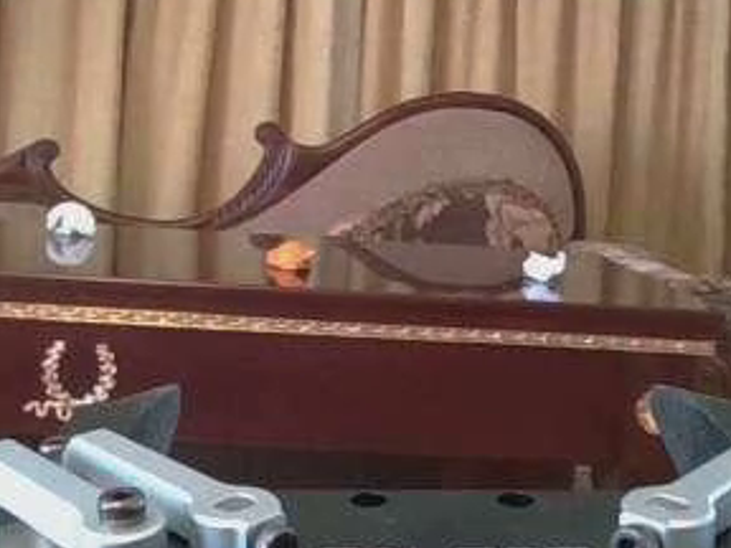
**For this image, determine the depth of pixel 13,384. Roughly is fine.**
roughly 0.9 metres

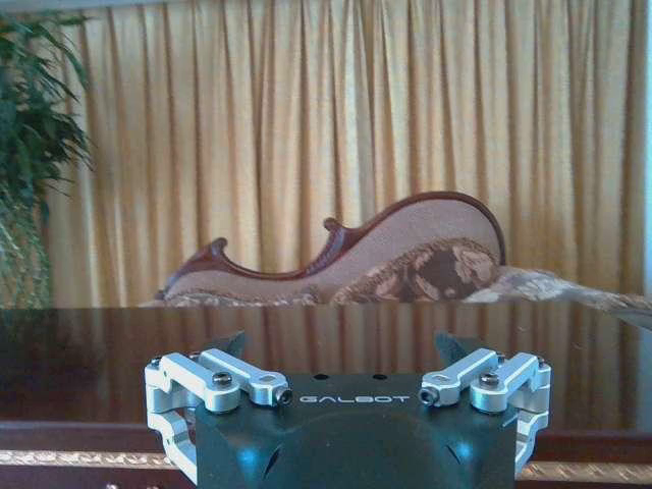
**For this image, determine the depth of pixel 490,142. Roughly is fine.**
roughly 2.4 metres

